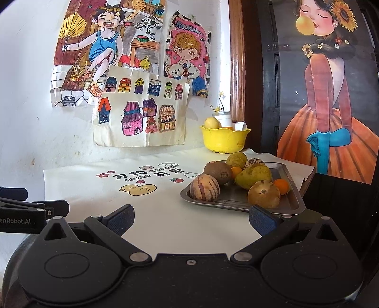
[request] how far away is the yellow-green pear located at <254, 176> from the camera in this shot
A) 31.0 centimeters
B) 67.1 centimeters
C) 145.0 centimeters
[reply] A) 31.0 centimeters
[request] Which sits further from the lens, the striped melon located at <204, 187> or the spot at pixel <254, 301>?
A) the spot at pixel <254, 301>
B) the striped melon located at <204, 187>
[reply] B) the striped melon located at <204, 187>
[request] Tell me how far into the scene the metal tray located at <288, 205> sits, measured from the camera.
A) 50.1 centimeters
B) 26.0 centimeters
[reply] B) 26.0 centimeters
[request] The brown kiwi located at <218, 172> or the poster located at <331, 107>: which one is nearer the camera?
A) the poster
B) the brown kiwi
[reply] B) the brown kiwi
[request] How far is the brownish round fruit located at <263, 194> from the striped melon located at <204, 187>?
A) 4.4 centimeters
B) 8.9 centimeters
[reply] B) 8.9 centimeters
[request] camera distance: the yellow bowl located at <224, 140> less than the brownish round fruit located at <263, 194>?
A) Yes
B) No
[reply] B) No
